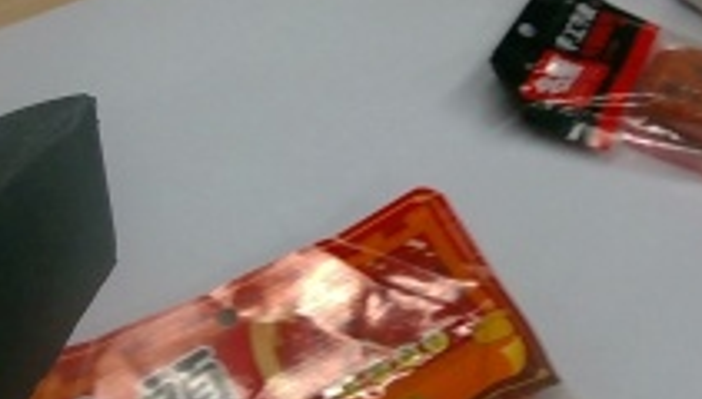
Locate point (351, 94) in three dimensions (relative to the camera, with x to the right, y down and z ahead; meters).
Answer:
(0.000, -0.050, 0.344)

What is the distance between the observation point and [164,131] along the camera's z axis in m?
0.323

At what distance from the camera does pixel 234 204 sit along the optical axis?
0.979ft

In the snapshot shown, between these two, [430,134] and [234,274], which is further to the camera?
[430,134]

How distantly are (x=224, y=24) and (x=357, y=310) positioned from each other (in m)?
0.184

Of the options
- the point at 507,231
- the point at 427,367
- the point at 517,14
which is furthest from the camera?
the point at 517,14

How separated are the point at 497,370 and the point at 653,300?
79 mm

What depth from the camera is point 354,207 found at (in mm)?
300

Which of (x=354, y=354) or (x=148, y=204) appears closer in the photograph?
(x=354, y=354)

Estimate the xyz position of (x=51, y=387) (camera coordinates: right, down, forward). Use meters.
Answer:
(-0.093, 0.059, 0.233)

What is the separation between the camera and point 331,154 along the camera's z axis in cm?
31.8

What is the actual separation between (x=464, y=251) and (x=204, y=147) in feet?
0.404

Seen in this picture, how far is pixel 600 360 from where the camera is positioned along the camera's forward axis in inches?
10.25

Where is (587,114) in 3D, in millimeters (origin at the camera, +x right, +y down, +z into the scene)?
(106, -38, 318)

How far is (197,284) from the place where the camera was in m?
0.274

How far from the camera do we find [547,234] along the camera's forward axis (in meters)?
0.295

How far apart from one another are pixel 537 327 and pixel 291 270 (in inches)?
3.69

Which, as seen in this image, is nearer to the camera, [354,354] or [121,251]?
[354,354]

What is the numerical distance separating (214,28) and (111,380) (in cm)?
19.7

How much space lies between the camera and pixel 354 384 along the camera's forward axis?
9.49 inches

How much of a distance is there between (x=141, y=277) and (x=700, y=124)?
24.3cm

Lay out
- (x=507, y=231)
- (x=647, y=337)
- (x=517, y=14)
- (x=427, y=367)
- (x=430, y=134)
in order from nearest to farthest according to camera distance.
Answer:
(x=427, y=367) → (x=647, y=337) → (x=507, y=231) → (x=430, y=134) → (x=517, y=14)

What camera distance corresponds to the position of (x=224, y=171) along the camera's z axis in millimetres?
309
